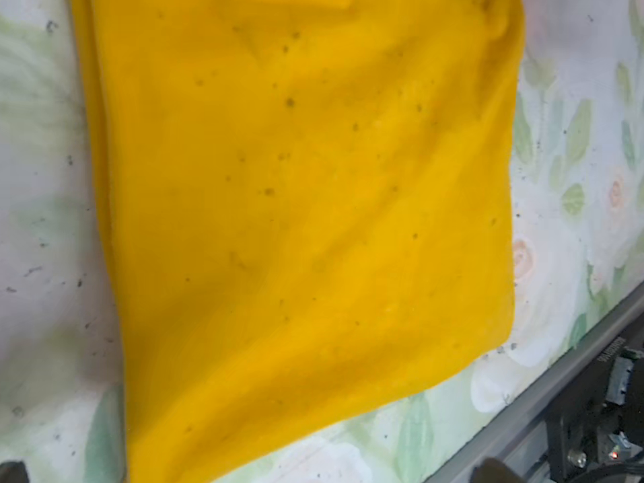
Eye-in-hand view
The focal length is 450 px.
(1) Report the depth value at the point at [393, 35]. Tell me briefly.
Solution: From the viewpoint of this photo, the point at [393, 35] is 18.9 cm away.
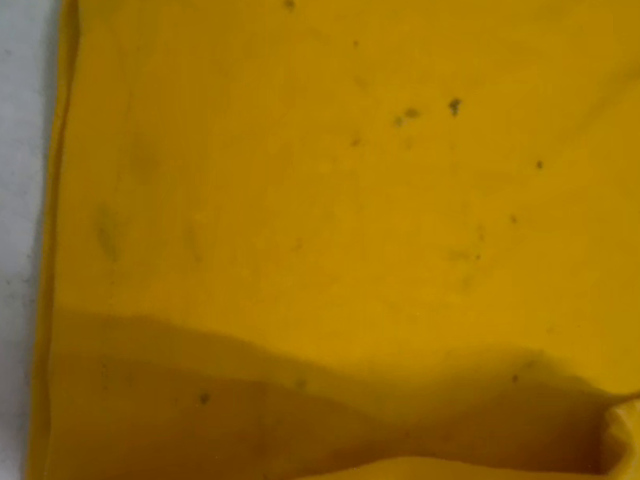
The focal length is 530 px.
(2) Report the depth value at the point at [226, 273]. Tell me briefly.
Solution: From the viewpoint of this photo, the point at [226, 273] is 12.8 cm away.
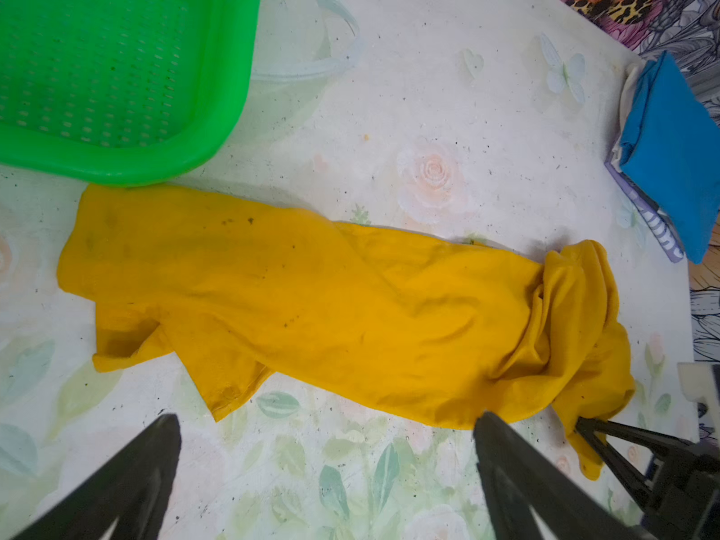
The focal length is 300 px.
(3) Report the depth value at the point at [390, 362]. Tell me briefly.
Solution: From the viewpoint of this photo, the point at [390, 362] is 29.7 cm away.
